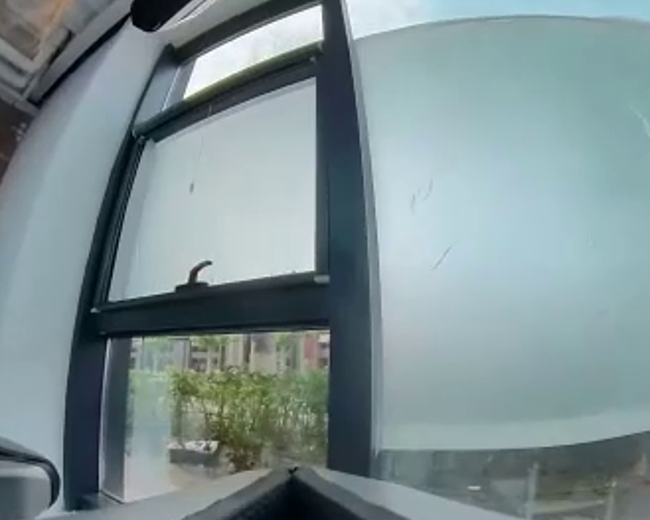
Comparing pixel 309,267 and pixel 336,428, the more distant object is pixel 309,267.
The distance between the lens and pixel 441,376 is 21.2 inches.
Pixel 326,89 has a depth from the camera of 32.0 inches.
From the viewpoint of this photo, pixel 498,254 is 23.3 inches away.
